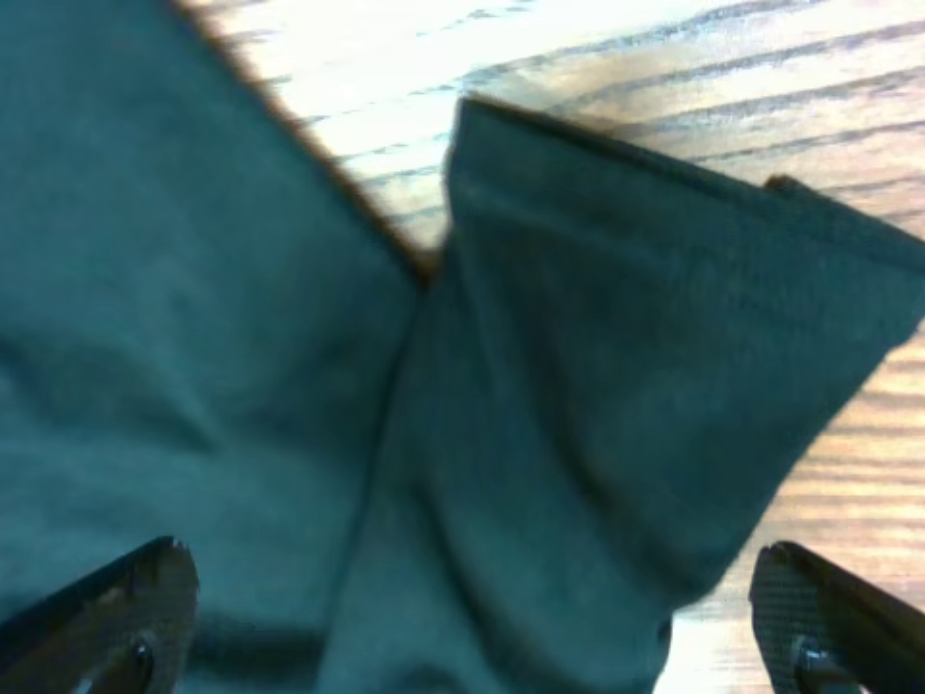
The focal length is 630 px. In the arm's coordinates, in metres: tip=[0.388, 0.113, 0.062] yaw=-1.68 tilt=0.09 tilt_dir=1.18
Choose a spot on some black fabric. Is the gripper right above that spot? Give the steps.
Black fabric: at (459, 463)
Going straight down, the gripper lands at: (495, 385)
Gap right in the picture ≈ -0.009 m
Gap up in the picture ≈ -0.023 m
Picture right, in the arm's axes = (cos(yaw), sin(yaw)) = (cos(-1.68), sin(-1.68)) = (-0.109, -0.994)
Picture up, in the arm's axes = (-sin(yaw), cos(yaw)) = (0.994, -0.109)
Move = gap right × picture right + gap up × picture up = -0.009 × (-0.109, -0.994) + (-0.023) × (0.994, -0.109) = (-0.022, 0.011) m
New position = tip + move = (0.388, 0.113) + (-0.022, 0.011) = (0.366, 0.124) m
Distance to move = √((-0.022)² + 0.011²) = 0.025 m
Lined up (within 0.02 m)? 0.025 ≥ 0.02, so no
